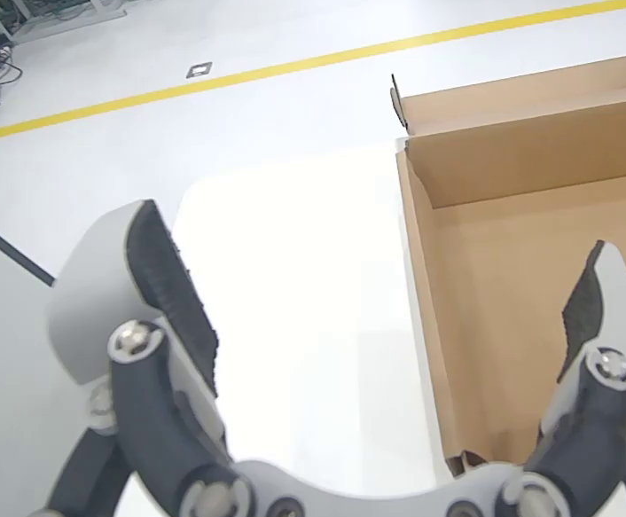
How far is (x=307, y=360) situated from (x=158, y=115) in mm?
2018

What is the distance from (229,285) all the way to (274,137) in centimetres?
142.4

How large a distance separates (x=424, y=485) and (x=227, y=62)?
2307 mm

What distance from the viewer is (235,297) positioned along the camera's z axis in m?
0.36

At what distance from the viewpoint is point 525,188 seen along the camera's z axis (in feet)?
1.07

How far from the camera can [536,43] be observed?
5.225 ft

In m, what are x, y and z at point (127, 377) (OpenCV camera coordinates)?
(-0.032, 0.020, 0.080)

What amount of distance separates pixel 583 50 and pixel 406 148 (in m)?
1.71

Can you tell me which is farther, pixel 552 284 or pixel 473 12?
pixel 473 12

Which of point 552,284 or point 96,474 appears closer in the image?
point 96,474

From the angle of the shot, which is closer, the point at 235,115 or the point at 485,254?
the point at 485,254

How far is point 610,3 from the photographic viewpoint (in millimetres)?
1621

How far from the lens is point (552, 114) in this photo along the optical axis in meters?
0.29

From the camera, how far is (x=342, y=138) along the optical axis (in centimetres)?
157.6

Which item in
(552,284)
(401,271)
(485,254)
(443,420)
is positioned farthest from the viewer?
(401,271)

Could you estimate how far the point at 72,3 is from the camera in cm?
337.0

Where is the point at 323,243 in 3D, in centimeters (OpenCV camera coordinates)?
(0.9, -1.3, 37.2)

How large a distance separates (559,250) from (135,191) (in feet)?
5.60

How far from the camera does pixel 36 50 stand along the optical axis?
3.08 metres

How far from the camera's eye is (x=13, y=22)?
3472 mm

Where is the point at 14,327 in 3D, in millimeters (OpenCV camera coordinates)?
(-357, 82, 555)

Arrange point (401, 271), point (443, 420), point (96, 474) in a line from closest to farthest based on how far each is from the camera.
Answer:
point (96, 474) → point (443, 420) → point (401, 271)

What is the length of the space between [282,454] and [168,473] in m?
0.22
